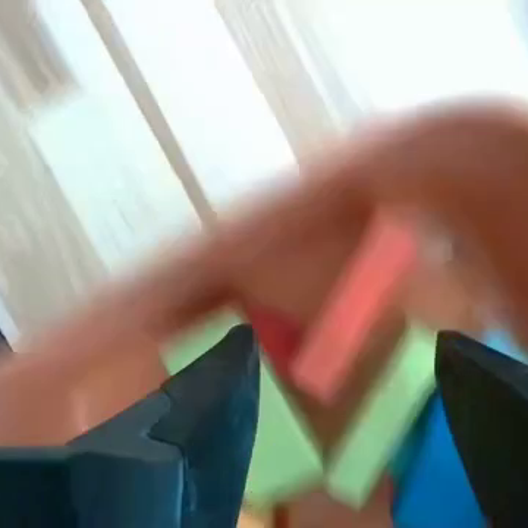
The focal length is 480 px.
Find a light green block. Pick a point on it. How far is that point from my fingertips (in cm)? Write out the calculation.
Where the fingertips would meet: at (351, 349), depth ~ 10.9 cm
Light green block: at (402, 389), depth ~ 16.0 cm
Ahead = object depth - fingertip depth = 16.0 - 10.9 = 5.1 cm
Right of the fingertips ~ 2.2 cm
Down from the fingertips ~ 2.2 cm
Total distance = sqrt(ahead**2 + right**2 + down**2) = sqrt(5.1**2 + 2.2**2 + 2.2**2) = 6.0 cm
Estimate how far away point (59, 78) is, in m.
0.18
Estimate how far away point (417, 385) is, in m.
0.16
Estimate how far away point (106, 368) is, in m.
0.19
